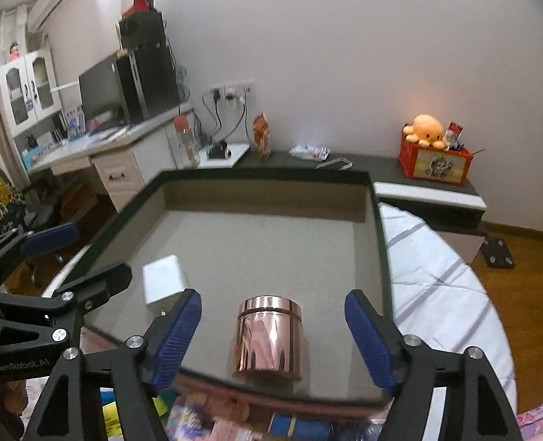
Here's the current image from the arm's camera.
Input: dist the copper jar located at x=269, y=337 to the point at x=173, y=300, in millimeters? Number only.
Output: 102
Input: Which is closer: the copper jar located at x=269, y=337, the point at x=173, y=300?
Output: copper jar located at x=269, y=337
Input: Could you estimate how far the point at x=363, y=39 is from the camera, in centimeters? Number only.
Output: 80.2
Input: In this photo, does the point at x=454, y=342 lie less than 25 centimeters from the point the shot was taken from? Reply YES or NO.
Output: YES
